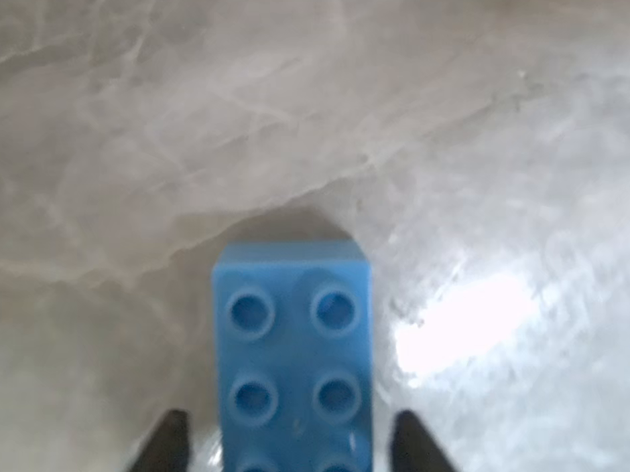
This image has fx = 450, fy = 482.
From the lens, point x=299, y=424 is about 9.6 cm away.
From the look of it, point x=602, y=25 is 10.3 cm from the camera.
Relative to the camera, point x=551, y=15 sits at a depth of 10.2 cm.
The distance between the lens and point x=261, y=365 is 9.4 cm.
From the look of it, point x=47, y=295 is 10.7 cm from the camera.
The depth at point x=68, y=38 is 9.6 cm.
